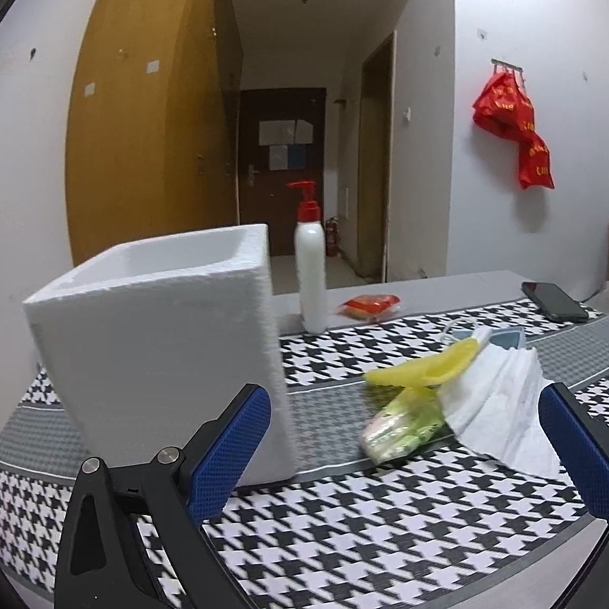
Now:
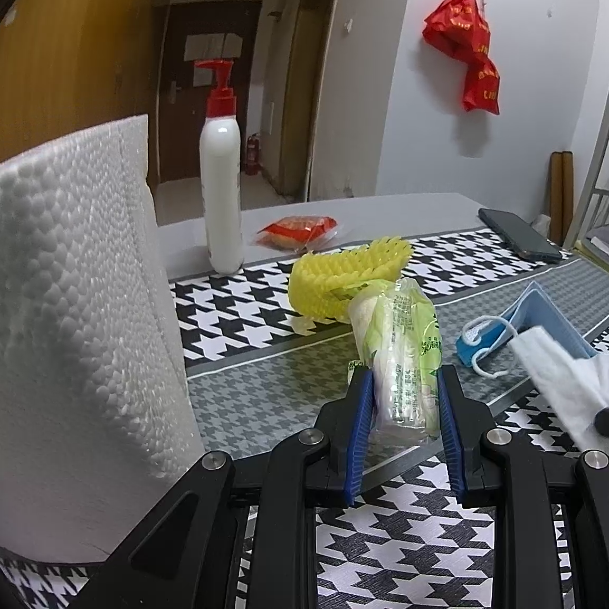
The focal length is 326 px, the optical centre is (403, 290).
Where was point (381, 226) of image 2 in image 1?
[436, 301]
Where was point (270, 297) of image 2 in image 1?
[347, 350]
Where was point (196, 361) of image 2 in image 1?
[292, 385]
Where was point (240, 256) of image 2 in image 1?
[326, 322]
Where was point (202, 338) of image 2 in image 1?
[297, 372]
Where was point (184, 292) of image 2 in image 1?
[283, 344]
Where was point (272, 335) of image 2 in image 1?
[348, 373]
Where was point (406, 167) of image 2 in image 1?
[473, 248]
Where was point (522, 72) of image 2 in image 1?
[570, 142]
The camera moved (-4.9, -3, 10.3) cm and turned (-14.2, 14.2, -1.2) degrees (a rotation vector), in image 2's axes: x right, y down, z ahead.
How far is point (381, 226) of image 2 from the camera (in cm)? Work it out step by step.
In image 1: (436, 301)
Lens distortion: small
Corrected for the turn = (436, 301) rotated by (14.2, -14.2, 1.2) degrees = (355, 218)
Disparity in x = 355 - 381 = -26 px
Pixels from centre = 355 - 403 = -48 px
Depth = (focal length · move right - pixels from centre · move ahead) / disparity = (326 · (-4.9) - (-48) · 10.3) / (-26) = (-1597.4 - (-494.4)) / (-26) = -1103 / (-26) = 42.4 cm
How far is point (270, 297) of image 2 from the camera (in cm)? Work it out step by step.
In image 1: (347, 350)
Lens distortion: too large to triangulate
Depth ≈ 26.4 cm
